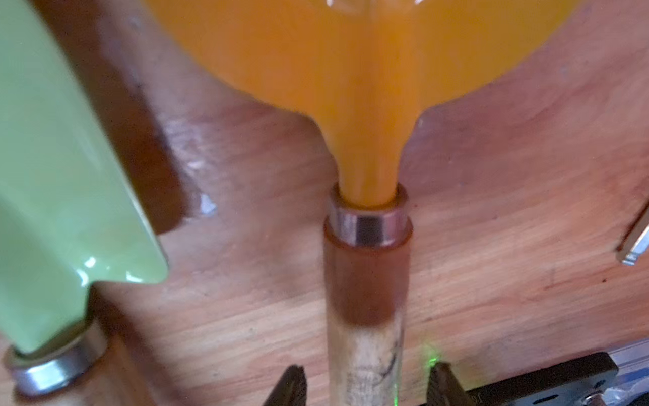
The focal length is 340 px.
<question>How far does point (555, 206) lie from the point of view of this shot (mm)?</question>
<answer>In camera coordinates, point (555, 206) has a depth of 100 millimetres.</answer>
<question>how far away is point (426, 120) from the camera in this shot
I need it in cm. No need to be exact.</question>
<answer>The camera is separated from point (426, 120) by 8 centimetres.</answer>
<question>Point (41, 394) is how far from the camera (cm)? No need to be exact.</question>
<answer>Looking through the camera, point (41, 394) is about 10 centimetres away.</answer>
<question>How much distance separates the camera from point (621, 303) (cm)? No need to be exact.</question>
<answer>Along the camera's viewing axis, point (621, 303) is 14 centimetres out.</answer>
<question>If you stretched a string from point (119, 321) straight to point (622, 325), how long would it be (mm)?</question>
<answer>The segment joining point (119, 321) and point (622, 325) has a length of 221 millimetres.</answer>
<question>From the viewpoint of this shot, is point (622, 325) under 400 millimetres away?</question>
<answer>yep</answer>
